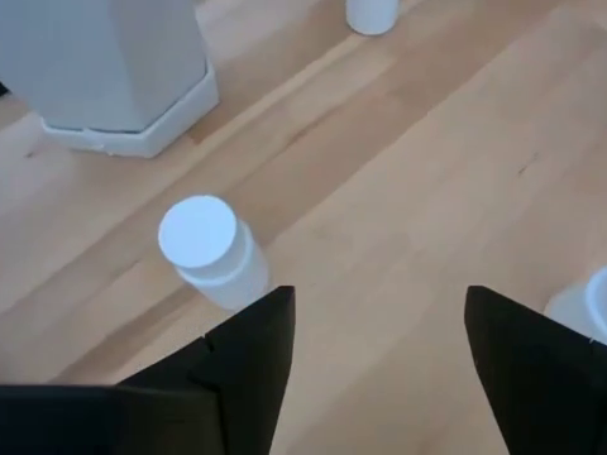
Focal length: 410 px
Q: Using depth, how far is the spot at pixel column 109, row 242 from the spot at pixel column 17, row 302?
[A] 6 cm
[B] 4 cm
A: [A] 6 cm
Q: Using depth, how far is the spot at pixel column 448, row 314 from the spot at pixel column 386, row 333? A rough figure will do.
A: 4 cm.
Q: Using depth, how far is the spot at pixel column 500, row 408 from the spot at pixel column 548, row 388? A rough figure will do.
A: 2 cm.
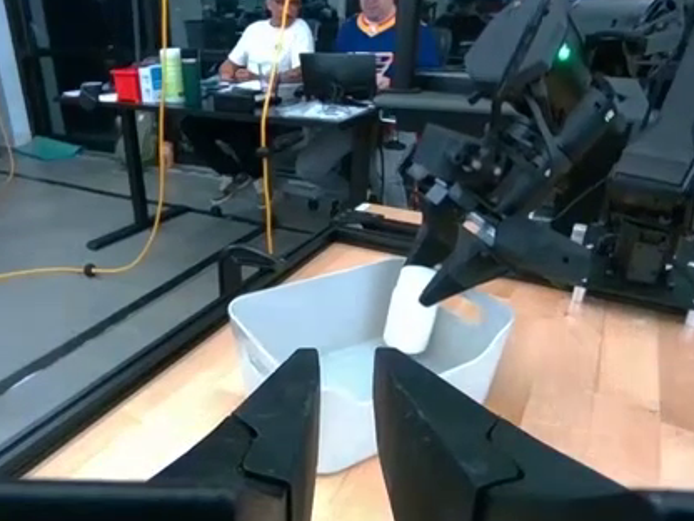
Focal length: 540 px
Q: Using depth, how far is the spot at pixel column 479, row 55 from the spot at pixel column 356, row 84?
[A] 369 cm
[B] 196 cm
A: [B] 196 cm
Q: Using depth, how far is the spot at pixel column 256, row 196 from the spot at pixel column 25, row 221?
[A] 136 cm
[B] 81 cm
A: [A] 136 cm
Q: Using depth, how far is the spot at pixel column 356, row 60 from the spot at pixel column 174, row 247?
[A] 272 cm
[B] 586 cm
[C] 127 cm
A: [C] 127 cm
